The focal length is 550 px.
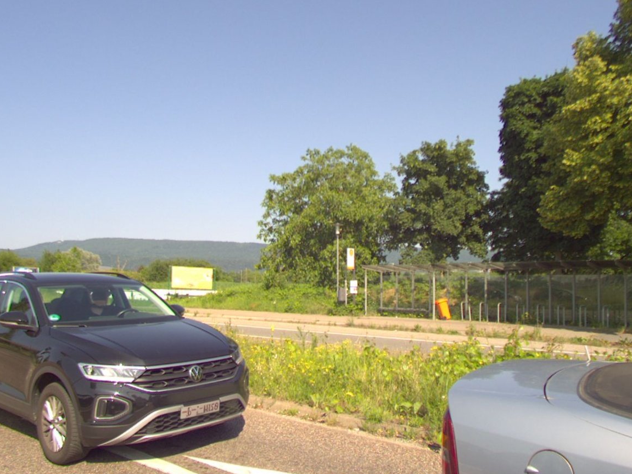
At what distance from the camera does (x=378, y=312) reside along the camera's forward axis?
94.5ft

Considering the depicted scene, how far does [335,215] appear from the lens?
32.9m

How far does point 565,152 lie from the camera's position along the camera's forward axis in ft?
77.6

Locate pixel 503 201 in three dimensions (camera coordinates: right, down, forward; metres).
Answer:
(11.71, -2.15, 34.80)

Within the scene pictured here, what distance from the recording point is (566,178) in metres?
24.5

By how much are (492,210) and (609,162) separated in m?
15.4

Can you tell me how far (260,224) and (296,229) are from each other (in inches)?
177

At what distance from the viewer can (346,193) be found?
1365 inches

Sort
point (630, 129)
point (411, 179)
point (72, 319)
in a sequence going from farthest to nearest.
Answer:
point (411, 179) → point (630, 129) → point (72, 319)

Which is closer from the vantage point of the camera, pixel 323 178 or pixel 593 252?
pixel 593 252

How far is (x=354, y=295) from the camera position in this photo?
90.6 feet

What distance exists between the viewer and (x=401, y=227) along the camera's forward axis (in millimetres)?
33042

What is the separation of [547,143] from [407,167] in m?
8.24

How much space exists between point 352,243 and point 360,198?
4349 mm

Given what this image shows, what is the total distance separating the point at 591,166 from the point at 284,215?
21670 mm

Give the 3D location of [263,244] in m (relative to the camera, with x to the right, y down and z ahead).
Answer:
(-3.62, 0.49, 38.18)

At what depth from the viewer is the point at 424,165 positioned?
32821 mm

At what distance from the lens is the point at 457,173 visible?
108 feet

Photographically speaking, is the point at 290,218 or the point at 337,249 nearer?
the point at 337,249

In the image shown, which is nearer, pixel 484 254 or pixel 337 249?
pixel 337 249

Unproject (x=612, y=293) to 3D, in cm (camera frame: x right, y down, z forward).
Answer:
(1428, 268, 2680)

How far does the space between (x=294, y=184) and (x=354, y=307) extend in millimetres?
13700

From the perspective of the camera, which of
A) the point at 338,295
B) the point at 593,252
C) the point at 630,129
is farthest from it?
the point at 593,252
